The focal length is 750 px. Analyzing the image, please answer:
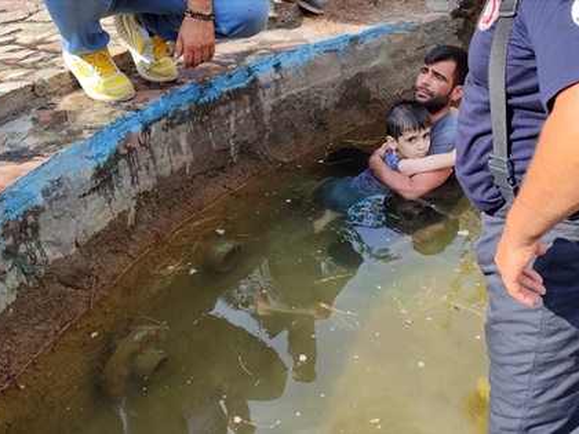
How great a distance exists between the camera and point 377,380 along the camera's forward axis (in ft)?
9.40

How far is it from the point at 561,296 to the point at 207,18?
2.02 metres

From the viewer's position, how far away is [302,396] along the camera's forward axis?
280 centimetres

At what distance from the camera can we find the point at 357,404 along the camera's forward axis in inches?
109

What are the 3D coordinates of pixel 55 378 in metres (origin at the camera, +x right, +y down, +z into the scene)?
(-0.88, 0.61, 2.87)

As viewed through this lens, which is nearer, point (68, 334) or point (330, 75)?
point (68, 334)

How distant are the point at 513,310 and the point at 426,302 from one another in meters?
1.59

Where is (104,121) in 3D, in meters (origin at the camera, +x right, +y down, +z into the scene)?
(-0.84, -0.43, 3.43)

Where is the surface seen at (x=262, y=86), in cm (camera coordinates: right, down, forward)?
(-15, -74, 428)

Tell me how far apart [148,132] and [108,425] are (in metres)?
1.43

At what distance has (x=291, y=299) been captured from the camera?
3382 millimetres

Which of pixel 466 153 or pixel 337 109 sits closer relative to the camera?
pixel 466 153

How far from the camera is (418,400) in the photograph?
2768mm

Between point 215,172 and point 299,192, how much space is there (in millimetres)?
500

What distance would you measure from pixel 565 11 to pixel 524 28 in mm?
141

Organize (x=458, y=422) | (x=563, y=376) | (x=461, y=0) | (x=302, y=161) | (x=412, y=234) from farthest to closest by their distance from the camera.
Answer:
(x=461, y=0), (x=302, y=161), (x=412, y=234), (x=458, y=422), (x=563, y=376)

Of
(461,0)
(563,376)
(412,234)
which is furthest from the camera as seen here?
(461,0)

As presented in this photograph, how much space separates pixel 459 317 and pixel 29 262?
176 centimetres

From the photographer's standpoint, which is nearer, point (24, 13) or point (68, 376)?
point (68, 376)

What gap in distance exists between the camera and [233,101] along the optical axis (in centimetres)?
409

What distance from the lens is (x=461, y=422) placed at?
2.67m

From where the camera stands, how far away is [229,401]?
2.80 m

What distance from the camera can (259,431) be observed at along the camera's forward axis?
2657 mm
